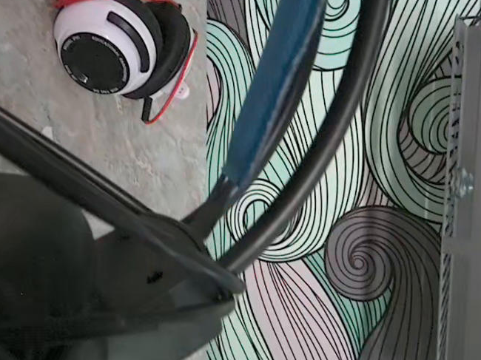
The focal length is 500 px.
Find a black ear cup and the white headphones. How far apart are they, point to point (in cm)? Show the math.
Black ear cup: pixel (175, 32), depth ≈ 50.6 cm
White headphones: pixel (126, 38), depth ≈ 44.4 cm
Offset across the image ≈ 4.6 cm
Depth offset = 50.6 - 44.4 = 6.2 cm
Straight-line distance = sqrt(offset across the image^2 + depth offset^2) = sqrt(4.6^2 + 6.2^2) = 7.7 cm
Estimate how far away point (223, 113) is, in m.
0.756
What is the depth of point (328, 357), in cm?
70.6
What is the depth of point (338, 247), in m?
0.687
